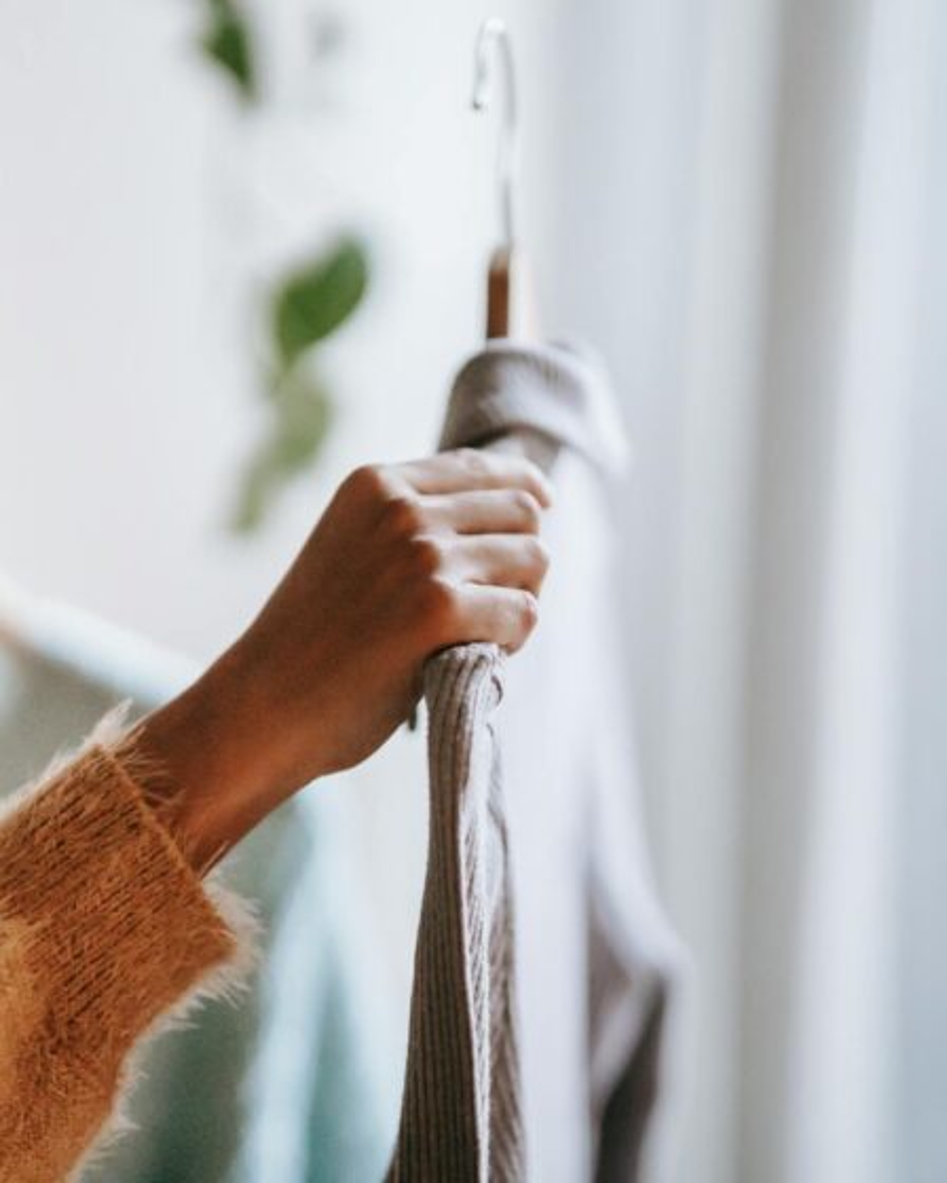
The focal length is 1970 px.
The true length of the hanger hook at [510, 121], not its pixel size, is 8.4 centimeters.
The distance between the lens and the hanger hook at [510, 121] is 73.1 centimeters.
A straight line from the hanger hook at [510, 121] to the wooden hanger at [508, 250] would be 6.0 centimeters long.
From the lens, the wooden hanger is about 70.2 centimeters away.
